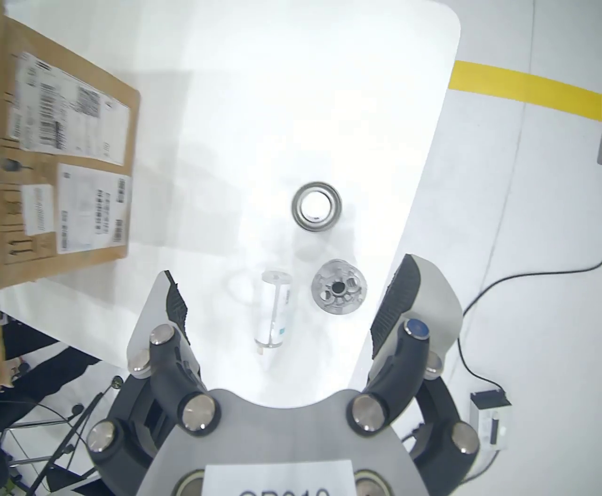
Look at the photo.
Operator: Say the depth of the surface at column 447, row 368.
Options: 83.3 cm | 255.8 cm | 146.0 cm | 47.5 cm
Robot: 83.3 cm
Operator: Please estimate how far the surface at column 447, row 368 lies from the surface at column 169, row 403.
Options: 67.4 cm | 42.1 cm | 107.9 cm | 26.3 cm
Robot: 107.9 cm
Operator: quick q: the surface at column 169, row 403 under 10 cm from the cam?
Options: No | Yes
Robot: Yes
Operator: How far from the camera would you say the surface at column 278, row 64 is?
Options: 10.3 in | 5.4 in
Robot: 10.3 in
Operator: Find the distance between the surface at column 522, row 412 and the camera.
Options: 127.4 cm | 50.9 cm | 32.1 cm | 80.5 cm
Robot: 80.5 cm
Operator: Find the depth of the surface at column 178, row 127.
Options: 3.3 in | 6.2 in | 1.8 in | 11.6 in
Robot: 11.6 in
